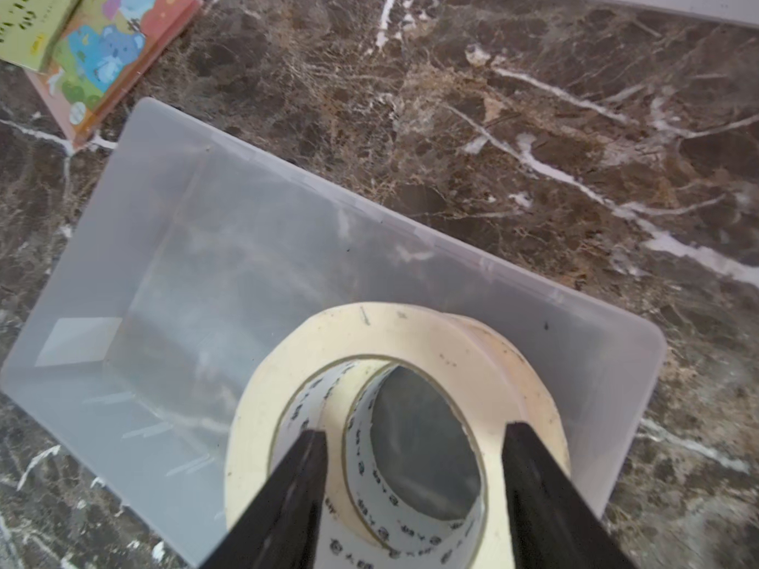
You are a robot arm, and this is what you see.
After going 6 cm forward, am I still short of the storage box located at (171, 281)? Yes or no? yes
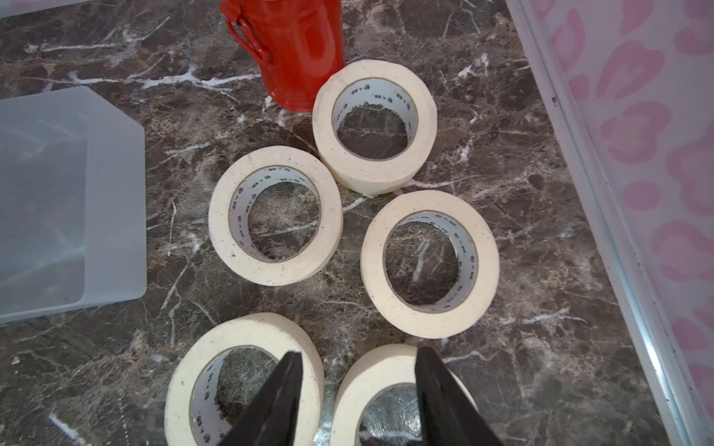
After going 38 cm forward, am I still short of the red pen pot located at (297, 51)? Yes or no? no
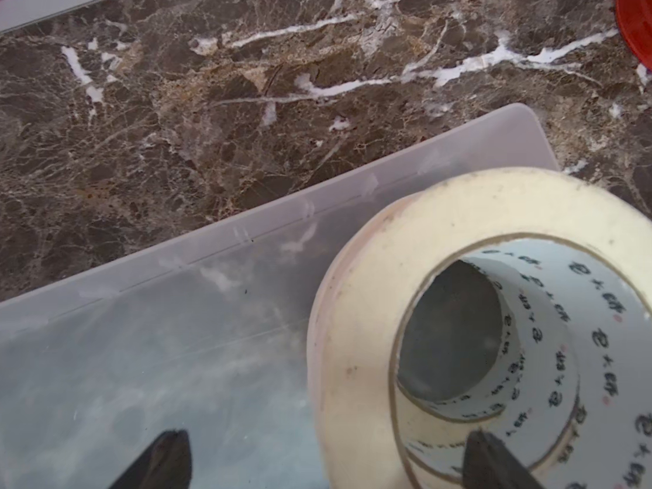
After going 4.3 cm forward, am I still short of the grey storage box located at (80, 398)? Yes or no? yes
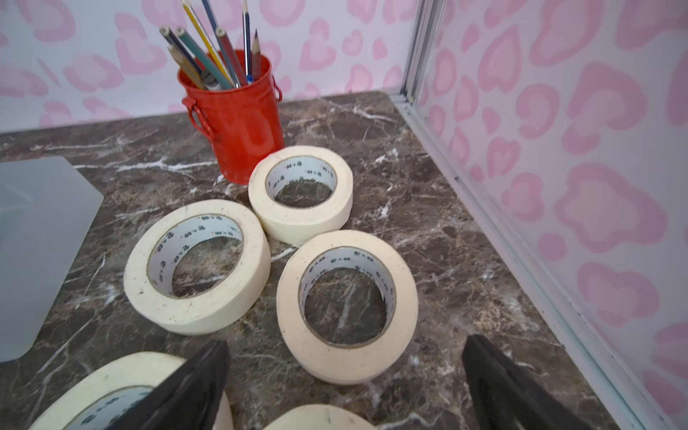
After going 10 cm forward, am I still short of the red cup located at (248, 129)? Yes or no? yes
